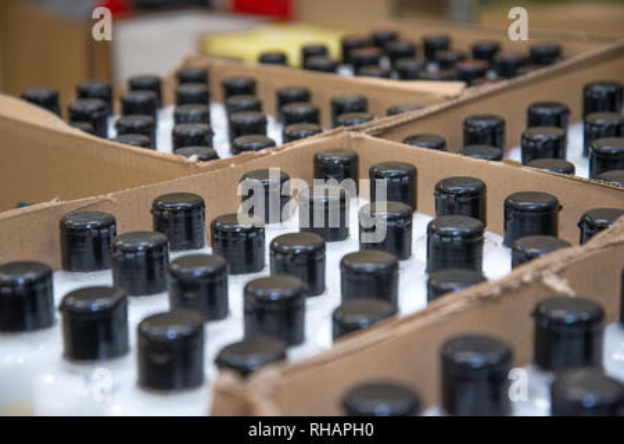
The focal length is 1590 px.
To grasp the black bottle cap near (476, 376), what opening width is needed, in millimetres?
25 millimetres
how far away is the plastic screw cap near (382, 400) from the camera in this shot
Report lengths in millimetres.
594 millimetres
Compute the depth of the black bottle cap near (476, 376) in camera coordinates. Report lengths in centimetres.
61.2 centimetres
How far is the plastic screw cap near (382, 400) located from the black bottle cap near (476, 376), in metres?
0.042 metres
